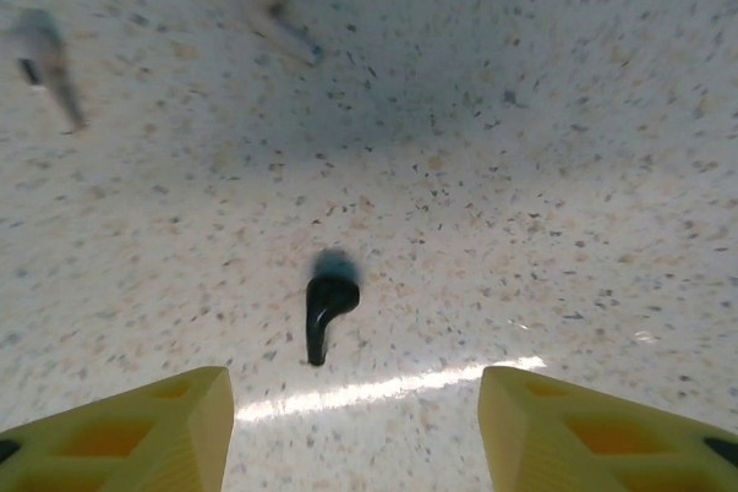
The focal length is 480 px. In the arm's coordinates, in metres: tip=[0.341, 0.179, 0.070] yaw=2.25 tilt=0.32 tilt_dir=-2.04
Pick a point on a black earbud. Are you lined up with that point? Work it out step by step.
Black earbud: pixel (326, 309)
Where the gripper would land: (380, 292)
Gap right in the image ≈ -0.015 m
Gap up in the image ≈ -0.002 m
Image right, in the arm's axes = (cos(yaw), sin(yaw)) = (cos(2.25), sin(2.25)) = (-0.628, 0.778)
Image up, in the arm's axes = (-sin(yaw), cos(yaw)) = (-0.778, -0.628)
Move = gap right × image right + gap up × image up = -0.015 × (-0.628, 0.778) + (-0.002) × (-0.778, -0.628) = (0.011, -0.010) m
Goal = tip + move = (0.341, 0.179) + (0.011, -0.010) = (0.352, 0.169) m
Distance to move = √(0.011² + (-0.010)²) = 0.015 m
Lined up (within 0.02 m)? 0.015 < 0.02, so yes
